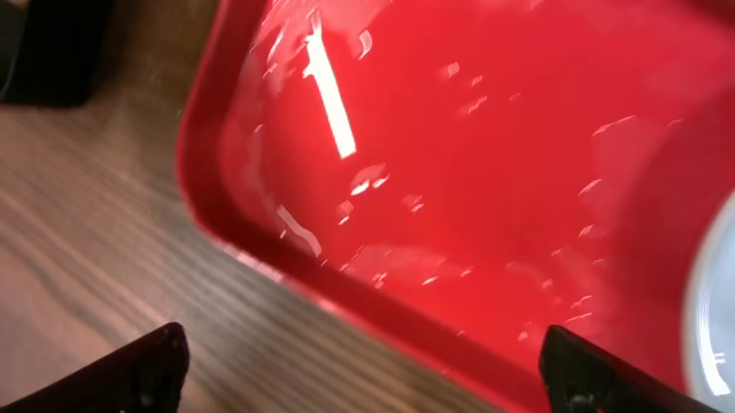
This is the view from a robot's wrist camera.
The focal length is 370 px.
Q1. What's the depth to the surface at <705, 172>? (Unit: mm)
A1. approx. 136 mm

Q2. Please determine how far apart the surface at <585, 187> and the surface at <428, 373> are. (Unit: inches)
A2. approx. 4 in

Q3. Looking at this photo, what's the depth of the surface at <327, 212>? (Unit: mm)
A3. approx. 180 mm

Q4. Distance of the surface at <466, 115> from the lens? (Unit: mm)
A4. approx. 161 mm

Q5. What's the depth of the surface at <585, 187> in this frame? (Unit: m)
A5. approx. 0.15 m

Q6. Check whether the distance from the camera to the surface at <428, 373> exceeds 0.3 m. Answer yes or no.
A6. no

